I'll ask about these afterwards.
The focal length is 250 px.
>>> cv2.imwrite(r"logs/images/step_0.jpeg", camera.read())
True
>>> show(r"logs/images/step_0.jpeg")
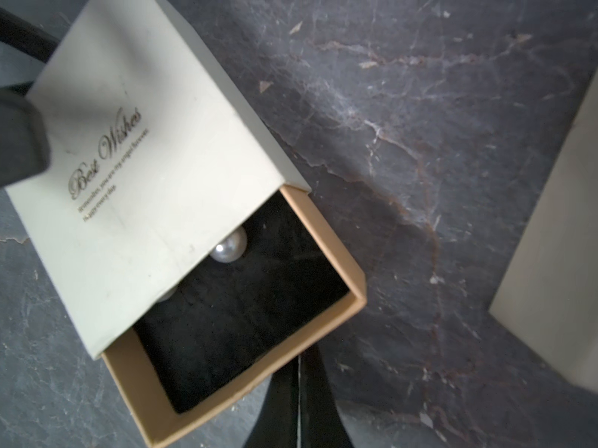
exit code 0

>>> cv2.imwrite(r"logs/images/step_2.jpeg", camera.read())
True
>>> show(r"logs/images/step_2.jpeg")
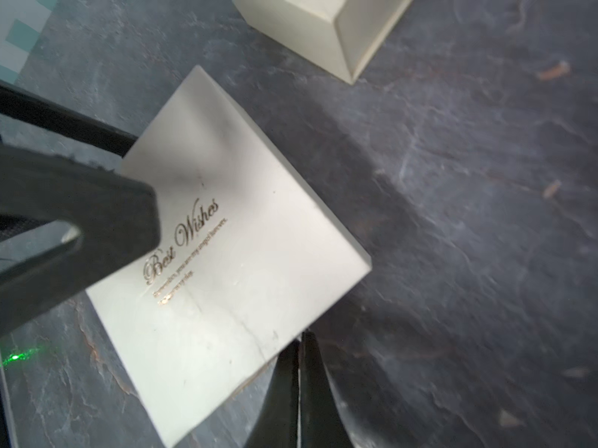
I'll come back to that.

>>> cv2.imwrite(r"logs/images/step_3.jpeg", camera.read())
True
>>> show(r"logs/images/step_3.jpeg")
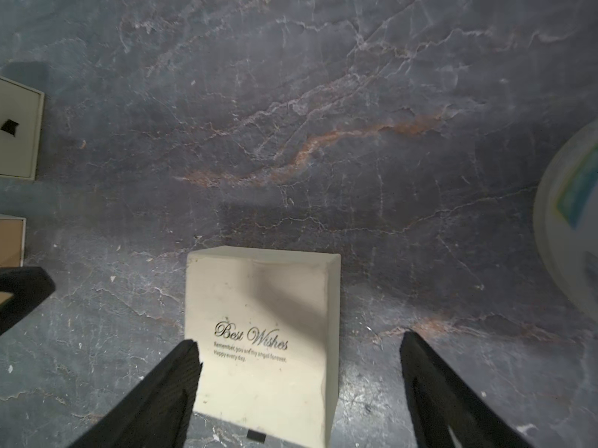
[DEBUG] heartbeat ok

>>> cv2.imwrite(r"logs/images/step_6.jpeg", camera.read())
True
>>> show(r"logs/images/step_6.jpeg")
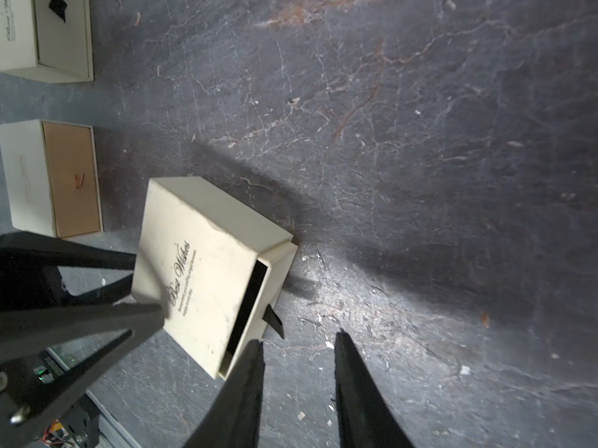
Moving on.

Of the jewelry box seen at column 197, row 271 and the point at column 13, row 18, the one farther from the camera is the point at column 13, row 18.
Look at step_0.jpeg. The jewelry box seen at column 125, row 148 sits 85 millimetres from the camera.
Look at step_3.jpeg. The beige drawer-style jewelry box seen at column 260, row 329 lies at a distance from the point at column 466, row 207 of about 117 millimetres.
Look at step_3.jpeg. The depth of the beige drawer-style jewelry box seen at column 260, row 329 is 124 millimetres.
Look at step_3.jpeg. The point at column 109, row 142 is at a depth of 203 millimetres.
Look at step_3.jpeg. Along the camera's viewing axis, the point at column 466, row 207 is 127 millimetres out.
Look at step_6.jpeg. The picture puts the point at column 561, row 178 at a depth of 92 millimetres.
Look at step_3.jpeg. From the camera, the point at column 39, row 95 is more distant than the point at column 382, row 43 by 88 millimetres.
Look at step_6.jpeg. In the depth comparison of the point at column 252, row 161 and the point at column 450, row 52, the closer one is the point at column 450, row 52.
